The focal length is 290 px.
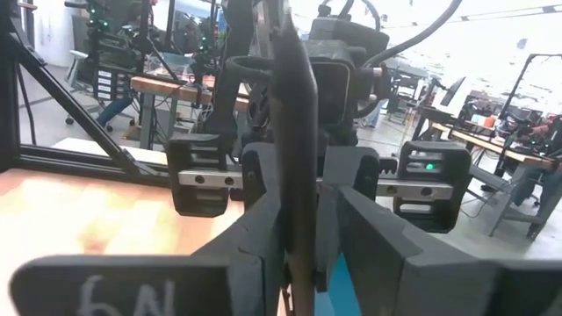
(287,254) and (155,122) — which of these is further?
(155,122)

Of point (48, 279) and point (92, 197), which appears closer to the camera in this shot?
point (48, 279)

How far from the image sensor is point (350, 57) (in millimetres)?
180

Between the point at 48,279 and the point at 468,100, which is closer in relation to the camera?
the point at 48,279

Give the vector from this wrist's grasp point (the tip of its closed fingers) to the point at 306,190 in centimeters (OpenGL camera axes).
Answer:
(-0.3, 0.9, 2.9)

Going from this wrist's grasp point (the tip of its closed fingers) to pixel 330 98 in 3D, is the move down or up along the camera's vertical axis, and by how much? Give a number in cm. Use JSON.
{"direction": "up", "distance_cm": 5.5}

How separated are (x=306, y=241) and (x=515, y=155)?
3.353 meters

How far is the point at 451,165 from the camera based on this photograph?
6.76 inches

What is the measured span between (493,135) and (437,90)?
0.932 meters

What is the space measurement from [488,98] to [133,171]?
4329 mm

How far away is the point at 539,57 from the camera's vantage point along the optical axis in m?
3.342

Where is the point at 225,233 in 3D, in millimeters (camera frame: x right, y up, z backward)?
(-13, -19, -67)

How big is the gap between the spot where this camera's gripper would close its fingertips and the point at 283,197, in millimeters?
29

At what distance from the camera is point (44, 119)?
2.672 metres

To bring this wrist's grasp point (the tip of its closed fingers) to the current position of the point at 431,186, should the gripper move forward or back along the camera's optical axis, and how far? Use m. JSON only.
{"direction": "forward", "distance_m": 0.063}

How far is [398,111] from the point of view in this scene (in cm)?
459.3

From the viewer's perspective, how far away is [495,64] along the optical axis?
3.964 m

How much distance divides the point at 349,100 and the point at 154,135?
7.062ft

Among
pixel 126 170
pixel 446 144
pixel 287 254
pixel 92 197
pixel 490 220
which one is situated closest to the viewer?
pixel 287 254

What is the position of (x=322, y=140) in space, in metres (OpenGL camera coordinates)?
(0.027, 0.010, -0.185)

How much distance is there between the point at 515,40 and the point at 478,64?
0.503 metres

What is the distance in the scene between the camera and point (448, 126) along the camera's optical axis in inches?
136.51

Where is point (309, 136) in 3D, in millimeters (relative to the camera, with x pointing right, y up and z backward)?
(7, 5, -74)

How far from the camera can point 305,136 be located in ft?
0.241

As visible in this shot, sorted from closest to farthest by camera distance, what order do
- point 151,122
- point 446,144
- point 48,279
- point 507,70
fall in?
point 48,279 → point 446,144 → point 151,122 → point 507,70

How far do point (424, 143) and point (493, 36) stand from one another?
508.6cm

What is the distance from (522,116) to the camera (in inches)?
127.67
